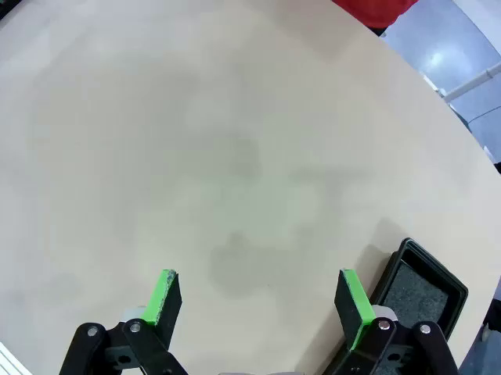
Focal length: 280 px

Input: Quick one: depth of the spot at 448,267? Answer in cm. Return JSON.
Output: {"answer_cm": 28.5}
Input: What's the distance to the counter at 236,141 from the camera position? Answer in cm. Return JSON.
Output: {"answer_cm": 26.5}
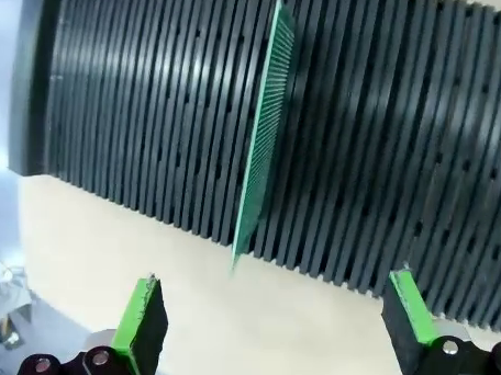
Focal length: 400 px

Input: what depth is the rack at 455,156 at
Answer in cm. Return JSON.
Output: {"answer_cm": 19.1}
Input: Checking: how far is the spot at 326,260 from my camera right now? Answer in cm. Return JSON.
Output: {"answer_cm": 23.8}
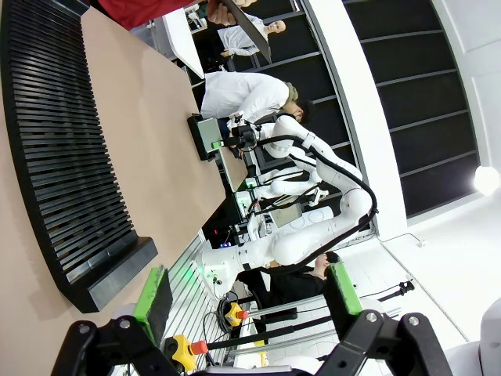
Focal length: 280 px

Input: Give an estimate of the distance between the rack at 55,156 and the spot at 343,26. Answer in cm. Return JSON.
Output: {"answer_cm": 523.4}
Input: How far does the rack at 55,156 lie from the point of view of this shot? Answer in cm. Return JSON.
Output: {"answer_cm": 27.7}
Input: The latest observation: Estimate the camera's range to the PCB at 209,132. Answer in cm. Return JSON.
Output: {"answer_cm": 105.2}
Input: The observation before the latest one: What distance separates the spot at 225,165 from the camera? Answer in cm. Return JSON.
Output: {"answer_cm": 24.8}
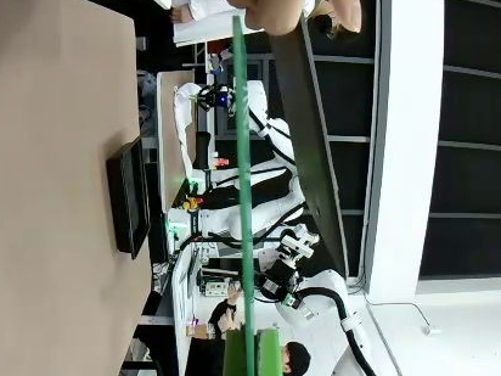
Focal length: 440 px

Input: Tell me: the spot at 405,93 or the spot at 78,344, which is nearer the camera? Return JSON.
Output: {"answer": "spot at 78,344"}
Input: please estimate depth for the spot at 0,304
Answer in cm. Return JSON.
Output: {"answer_cm": 33.2}
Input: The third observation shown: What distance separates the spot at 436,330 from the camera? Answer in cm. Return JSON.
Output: {"answer_cm": 246.2}
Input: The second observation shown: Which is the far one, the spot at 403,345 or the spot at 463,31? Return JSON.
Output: {"answer": "spot at 463,31"}
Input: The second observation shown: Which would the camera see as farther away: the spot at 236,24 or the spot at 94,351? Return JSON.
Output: {"answer": "spot at 236,24"}
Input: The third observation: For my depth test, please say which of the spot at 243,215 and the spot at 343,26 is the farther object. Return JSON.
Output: {"answer": "spot at 343,26"}
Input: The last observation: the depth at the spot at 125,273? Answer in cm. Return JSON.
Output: {"answer_cm": 76.3}
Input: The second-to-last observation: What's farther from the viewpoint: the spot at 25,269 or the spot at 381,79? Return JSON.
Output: {"answer": "spot at 381,79"}
